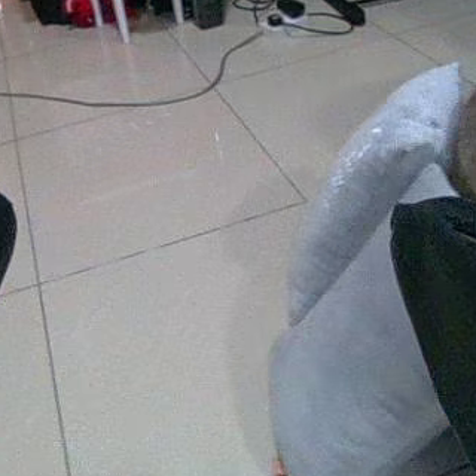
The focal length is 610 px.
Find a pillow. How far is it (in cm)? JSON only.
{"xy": [408, 134], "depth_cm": 76.6}
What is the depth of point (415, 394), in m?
0.615
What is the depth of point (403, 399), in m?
0.627
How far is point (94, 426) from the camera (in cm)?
93.0
